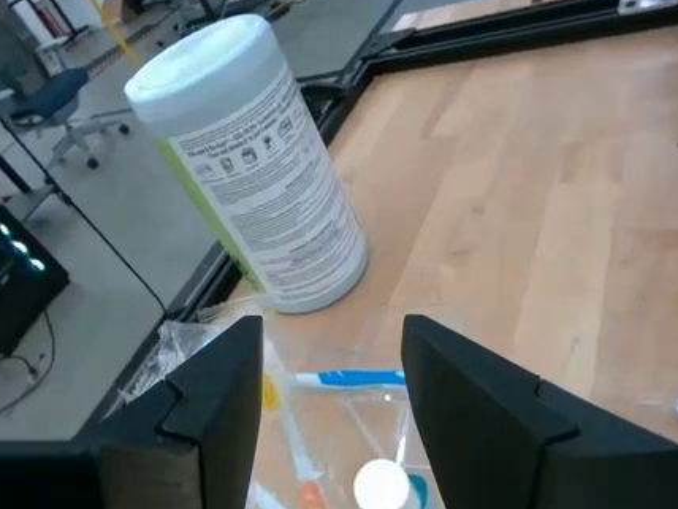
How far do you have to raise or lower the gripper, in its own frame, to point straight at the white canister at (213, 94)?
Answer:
3.4 cm up
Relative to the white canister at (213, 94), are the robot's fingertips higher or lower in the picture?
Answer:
lower
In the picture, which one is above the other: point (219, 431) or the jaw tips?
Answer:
the jaw tips
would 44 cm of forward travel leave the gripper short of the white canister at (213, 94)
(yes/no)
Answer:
no
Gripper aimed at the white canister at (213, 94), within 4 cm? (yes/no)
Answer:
no
